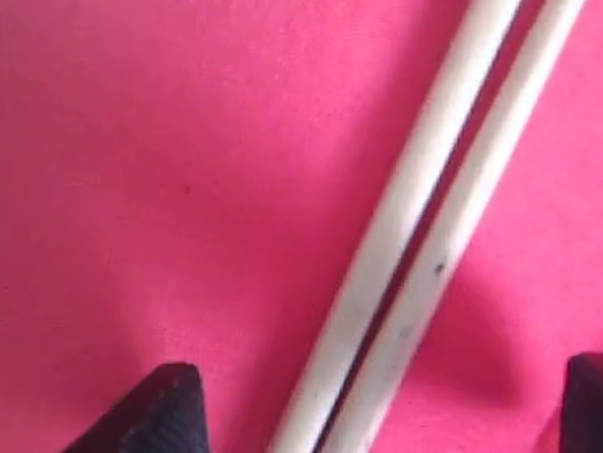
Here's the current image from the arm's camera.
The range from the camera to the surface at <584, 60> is 12.2 cm.
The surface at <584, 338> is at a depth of 12.9 cm.
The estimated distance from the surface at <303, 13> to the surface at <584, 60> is 4.5 cm.
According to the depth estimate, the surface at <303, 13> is 12.5 cm from the camera.
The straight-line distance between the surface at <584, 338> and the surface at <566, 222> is 2.0 cm.
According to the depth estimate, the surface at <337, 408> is 13.5 cm from the camera.
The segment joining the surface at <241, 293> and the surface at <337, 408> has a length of 2.5 cm.
